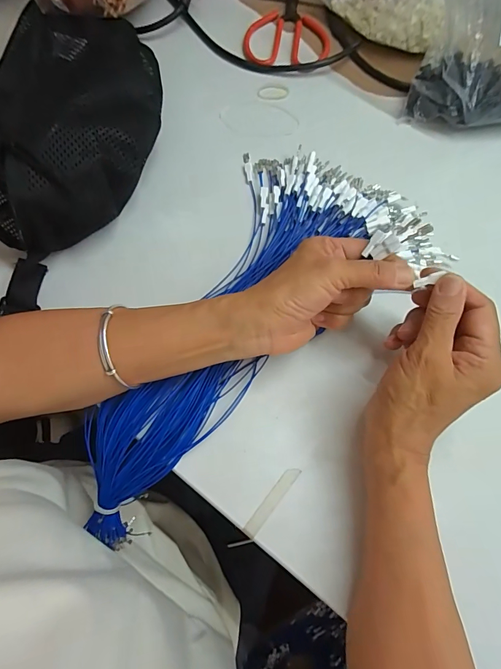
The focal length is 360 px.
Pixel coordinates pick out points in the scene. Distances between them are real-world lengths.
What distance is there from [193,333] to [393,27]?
396 mm

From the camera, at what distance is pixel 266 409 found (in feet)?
0.988

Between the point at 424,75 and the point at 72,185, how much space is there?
0.358m

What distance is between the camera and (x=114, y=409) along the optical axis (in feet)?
0.980

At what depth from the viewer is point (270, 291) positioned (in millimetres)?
248

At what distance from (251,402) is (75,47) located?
366 millimetres

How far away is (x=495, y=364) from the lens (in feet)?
0.745

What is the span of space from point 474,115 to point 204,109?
0.270 metres

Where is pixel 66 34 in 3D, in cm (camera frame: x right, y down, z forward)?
(-17.4, -28.3, 34.5)

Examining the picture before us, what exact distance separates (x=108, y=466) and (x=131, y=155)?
26.0 cm

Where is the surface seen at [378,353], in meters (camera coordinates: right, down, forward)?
(0.109, 0.016, 0.310)

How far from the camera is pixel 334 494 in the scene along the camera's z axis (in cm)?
28.1

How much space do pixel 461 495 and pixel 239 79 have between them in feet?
1.486

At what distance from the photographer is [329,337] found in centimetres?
31.1

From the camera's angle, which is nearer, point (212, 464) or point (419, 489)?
point (419, 489)

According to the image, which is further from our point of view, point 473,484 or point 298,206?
point 298,206

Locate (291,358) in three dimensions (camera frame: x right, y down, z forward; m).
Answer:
(0.034, 0.020, 0.308)

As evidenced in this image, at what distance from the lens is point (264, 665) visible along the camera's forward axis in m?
0.857

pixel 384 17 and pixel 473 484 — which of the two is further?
pixel 384 17

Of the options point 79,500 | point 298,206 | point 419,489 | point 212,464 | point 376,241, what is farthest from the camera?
point 79,500

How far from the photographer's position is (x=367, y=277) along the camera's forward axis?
24.2 centimetres

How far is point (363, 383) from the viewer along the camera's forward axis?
30.3cm

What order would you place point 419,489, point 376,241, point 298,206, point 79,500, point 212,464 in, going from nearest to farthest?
1. point 419,489
2. point 376,241
3. point 212,464
4. point 298,206
5. point 79,500
